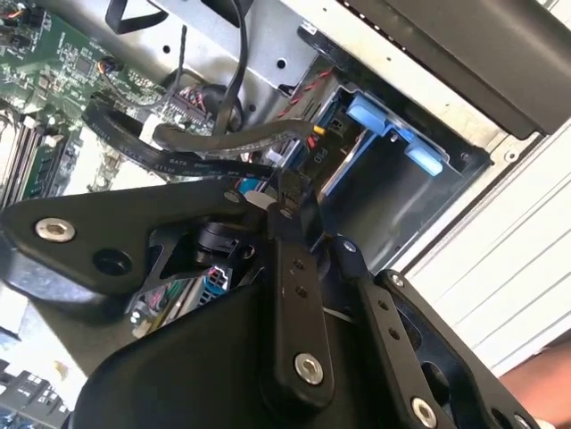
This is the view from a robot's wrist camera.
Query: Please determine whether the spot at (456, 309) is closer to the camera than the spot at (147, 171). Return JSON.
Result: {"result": false}
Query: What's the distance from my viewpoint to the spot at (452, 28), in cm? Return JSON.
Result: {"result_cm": 11.8}
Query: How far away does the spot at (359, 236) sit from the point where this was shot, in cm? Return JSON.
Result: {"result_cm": 22.5}
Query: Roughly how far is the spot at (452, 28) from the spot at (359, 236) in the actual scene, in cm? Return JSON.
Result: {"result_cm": 13.2}
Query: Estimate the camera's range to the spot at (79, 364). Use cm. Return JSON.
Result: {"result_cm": 6.2}
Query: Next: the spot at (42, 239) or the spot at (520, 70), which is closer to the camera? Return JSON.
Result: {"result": "spot at (42, 239)"}
